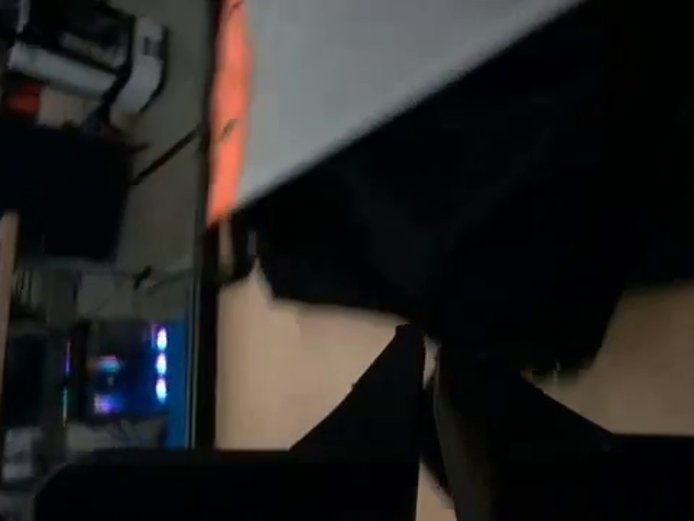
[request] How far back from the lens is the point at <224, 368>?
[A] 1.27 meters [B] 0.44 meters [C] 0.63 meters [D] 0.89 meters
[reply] B
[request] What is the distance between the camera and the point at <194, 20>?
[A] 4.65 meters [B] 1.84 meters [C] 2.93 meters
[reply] C
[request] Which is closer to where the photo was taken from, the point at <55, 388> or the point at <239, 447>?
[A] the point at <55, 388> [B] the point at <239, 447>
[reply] B
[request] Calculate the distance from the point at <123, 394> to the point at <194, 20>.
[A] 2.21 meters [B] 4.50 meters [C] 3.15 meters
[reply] A
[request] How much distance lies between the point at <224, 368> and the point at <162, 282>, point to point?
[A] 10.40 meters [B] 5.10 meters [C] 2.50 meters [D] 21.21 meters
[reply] C
